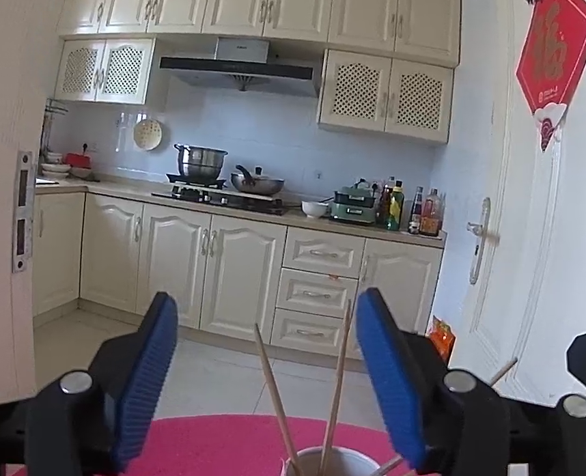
> Depth check: which is nearer the camera, the surface at (423, 164) or the surface at (153, 366)? Answer in a sentence.
For the surface at (423, 164) versus the surface at (153, 366), closer to the camera is the surface at (153, 366).
> Depth check: which is nearer the camera, the surface at (253, 166) or the surface at (100, 383)? Answer in a sentence.
For the surface at (253, 166) versus the surface at (100, 383), closer to the camera is the surface at (100, 383).
> Depth check: which is nearer the camera, the surface at (292, 147) or the surface at (259, 386)? Answer in a sentence.
For the surface at (292, 147) versus the surface at (259, 386), closer to the camera is the surface at (259, 386).
> the depth at the surface at (20, 5)? Answer in a sentence.
The surface at (20, 5) appears at a camera distance of 1.1 feet.
> Can you measure the surface at (423, 164) to the surface at (259, 386)? Answer in a sentence.
Measured in 3D, the distance from the surface at (423, 164) to the surface at (259, 386) is 5.1 feet.
> Report the point-to-point distance between the surface at (253, 166) and the surface at (292, 147). Answer in a sentence.
distance from the surface at (253, 166) to the surface at (292, 147) is roughly 0.9 feet
